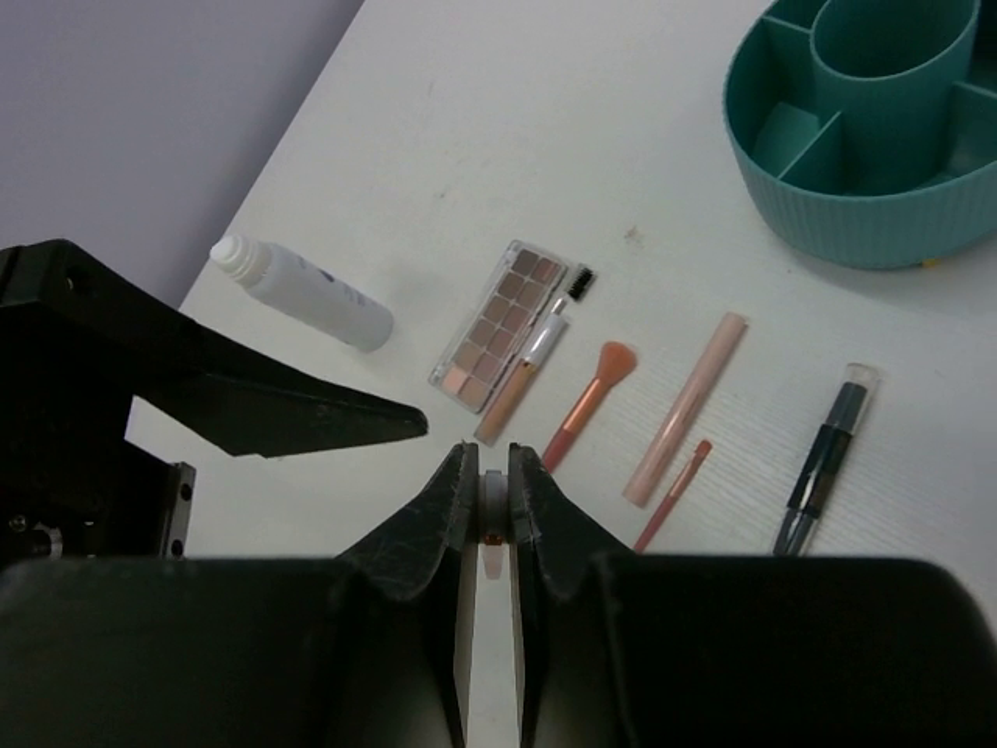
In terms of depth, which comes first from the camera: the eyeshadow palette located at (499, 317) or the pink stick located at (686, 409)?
the pink stick

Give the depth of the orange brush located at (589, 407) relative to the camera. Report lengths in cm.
40.7cm

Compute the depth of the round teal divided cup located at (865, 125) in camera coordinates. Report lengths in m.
0.286m

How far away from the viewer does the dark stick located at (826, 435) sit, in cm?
32.4cm

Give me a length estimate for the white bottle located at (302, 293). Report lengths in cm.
15.9cm

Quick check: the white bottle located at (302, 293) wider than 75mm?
no

